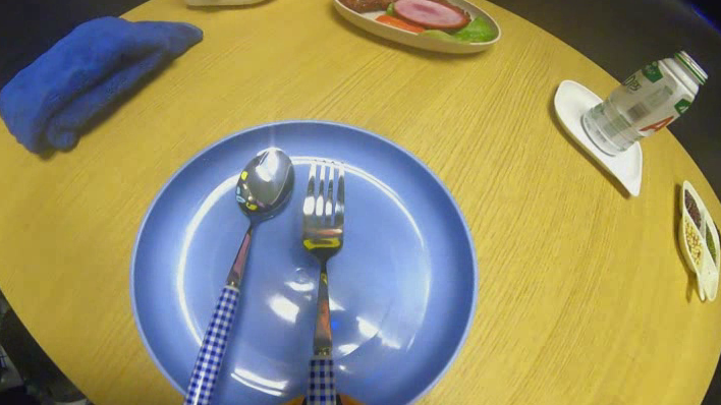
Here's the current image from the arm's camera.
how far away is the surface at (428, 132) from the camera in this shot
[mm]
273 millimetres
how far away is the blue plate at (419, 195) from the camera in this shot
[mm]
216 millimetres
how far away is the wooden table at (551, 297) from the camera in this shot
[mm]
219 millimetres
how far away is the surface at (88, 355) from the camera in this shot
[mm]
152 millimetres
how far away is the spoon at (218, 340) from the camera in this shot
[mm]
142 millimetres
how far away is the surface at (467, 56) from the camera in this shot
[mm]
347 millimetres
